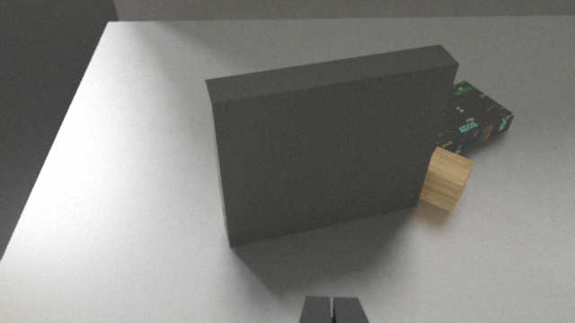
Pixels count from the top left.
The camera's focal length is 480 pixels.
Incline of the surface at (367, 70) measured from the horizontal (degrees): 0°
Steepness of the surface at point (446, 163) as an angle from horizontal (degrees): 0°
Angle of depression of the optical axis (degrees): 44°
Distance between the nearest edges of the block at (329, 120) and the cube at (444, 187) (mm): 5 millimeters
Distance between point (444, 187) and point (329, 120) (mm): 172 millimeters
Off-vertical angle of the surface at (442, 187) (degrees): 0°
